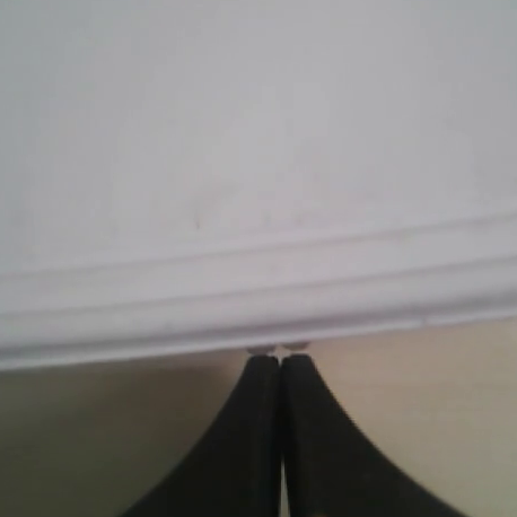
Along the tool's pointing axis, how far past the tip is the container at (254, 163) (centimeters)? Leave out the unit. 5.6
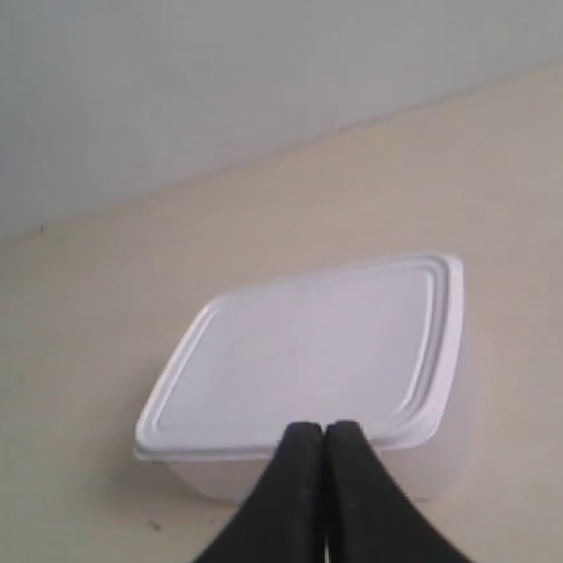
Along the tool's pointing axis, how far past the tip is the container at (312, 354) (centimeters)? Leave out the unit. 21.5
